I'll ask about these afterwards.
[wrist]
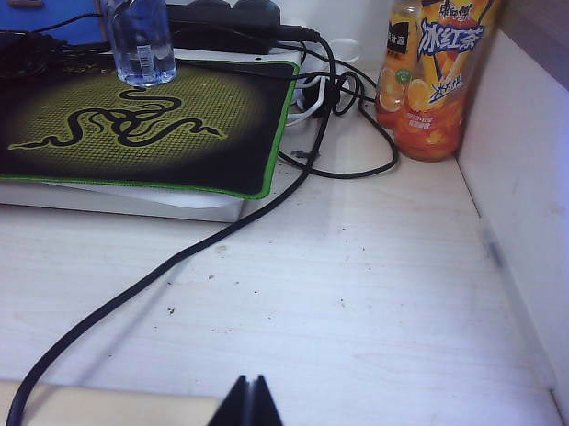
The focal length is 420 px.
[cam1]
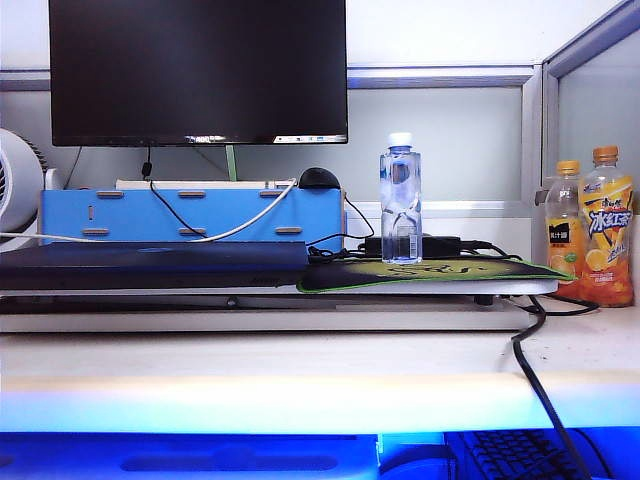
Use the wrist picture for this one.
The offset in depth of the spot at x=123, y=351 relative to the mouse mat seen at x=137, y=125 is -3.6 inches.
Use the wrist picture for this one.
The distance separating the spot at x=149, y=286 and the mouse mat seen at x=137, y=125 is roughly 5.3 inches.
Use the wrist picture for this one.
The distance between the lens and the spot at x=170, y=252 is 12.5 inches.
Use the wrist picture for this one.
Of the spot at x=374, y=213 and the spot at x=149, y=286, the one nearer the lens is the spot at x=149, y=286.
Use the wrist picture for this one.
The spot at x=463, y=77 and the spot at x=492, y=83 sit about 1.0 inches from each other.
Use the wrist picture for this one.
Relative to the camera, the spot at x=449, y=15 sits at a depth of 13.6 inches.
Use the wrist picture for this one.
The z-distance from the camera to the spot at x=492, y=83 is 14.4 inches.
